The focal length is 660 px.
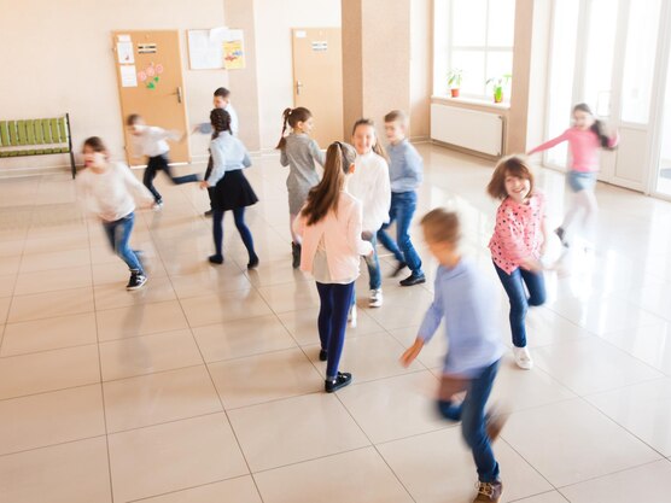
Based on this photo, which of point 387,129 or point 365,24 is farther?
point 365,24

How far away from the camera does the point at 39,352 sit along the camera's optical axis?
4480mm

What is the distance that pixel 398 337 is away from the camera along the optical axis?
14.9 ft

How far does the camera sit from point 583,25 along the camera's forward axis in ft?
30.4

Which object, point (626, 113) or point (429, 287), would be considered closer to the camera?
point (429, 287)

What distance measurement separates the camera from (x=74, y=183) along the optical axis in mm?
10359

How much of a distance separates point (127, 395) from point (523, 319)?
240cm

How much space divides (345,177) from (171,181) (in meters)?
3.62

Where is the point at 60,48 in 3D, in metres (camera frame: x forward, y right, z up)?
(10.71, -4.46, 3.29)

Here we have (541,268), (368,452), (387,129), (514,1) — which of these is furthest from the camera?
(514,1)

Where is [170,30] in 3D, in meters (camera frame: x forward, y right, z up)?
(11.17, -2.79, 3.74)

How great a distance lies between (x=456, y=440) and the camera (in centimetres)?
333

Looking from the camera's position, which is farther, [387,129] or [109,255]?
[109,255]

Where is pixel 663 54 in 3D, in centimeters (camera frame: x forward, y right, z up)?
(800, 399, 240)

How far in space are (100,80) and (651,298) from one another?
9.31 m

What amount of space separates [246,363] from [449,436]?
1.45 m

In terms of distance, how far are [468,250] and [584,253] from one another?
3.52 ft

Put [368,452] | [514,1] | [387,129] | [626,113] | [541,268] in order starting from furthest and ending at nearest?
1. [514,1]
2. [626,113]
3. [387,129]
4. [541,268]
5. [368,452]

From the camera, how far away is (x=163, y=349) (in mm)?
4469

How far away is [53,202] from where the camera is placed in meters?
9.12

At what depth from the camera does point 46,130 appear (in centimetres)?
1071

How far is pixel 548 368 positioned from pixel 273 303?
216 centimetres

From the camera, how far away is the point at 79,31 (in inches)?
424
